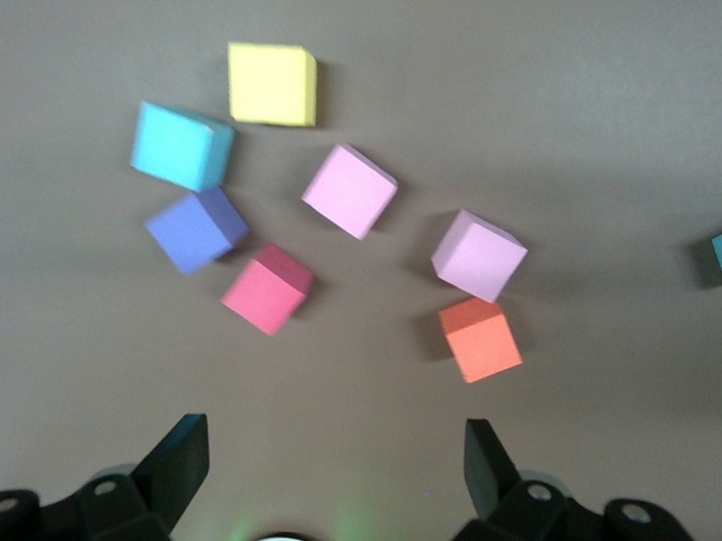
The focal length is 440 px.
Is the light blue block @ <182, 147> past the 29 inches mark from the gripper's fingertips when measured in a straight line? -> Nope
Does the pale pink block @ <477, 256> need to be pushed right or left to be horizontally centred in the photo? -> Left
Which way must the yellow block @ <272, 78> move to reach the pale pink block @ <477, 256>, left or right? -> Right
